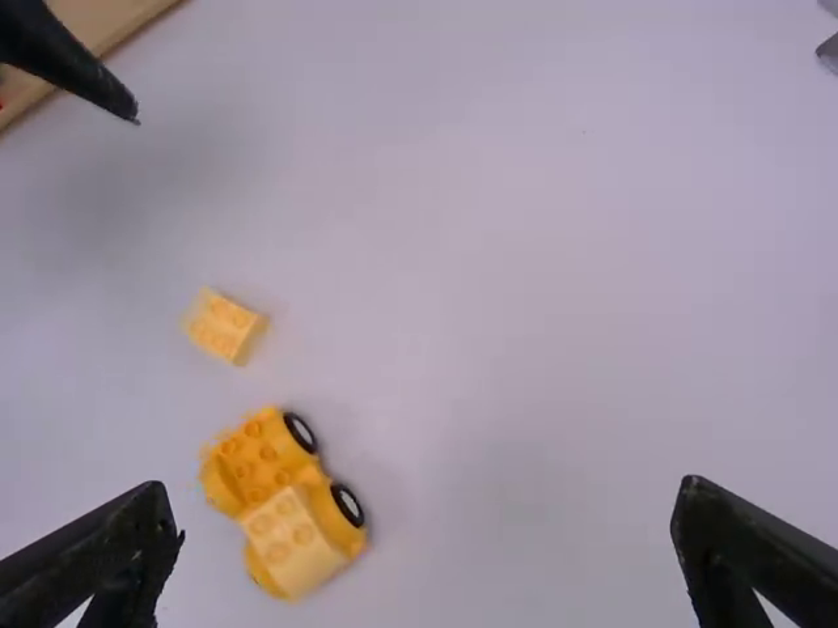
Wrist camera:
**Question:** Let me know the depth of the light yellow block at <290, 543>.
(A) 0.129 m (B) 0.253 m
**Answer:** (B)

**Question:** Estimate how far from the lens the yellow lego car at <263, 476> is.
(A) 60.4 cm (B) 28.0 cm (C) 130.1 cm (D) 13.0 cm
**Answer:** (B)

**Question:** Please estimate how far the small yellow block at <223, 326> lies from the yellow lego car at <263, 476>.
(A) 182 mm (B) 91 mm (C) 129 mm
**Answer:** (B)

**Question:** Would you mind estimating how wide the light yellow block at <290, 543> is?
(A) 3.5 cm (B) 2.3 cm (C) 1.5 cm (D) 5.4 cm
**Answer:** (A)

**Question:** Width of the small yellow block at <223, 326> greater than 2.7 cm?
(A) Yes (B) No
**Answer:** (A)

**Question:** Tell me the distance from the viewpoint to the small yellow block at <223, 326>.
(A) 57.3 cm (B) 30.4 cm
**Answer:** (B)

